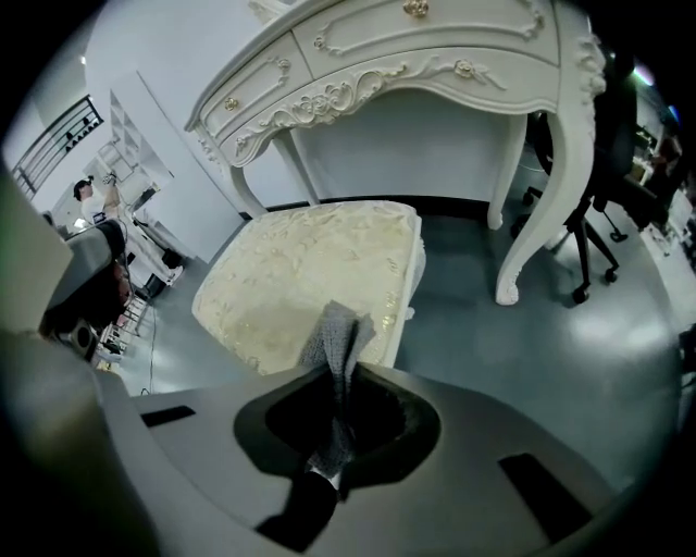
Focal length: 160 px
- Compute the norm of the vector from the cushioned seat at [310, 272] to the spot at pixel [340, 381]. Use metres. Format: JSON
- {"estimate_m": 0.107}
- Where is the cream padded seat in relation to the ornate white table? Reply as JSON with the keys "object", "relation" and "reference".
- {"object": "cream padded seat", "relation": "in front of", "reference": "ornate white table"}
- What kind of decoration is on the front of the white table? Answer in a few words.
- Carved flowers and scrolls
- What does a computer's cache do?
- A cache keeps recently or often used data close at hand so the computer can get it faster.
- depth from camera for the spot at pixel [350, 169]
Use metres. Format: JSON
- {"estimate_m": 0.731}
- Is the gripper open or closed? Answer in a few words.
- Closed on a grey cloth
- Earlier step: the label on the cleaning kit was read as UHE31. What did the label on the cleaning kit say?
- The label on the cleaning kit said UHE31.
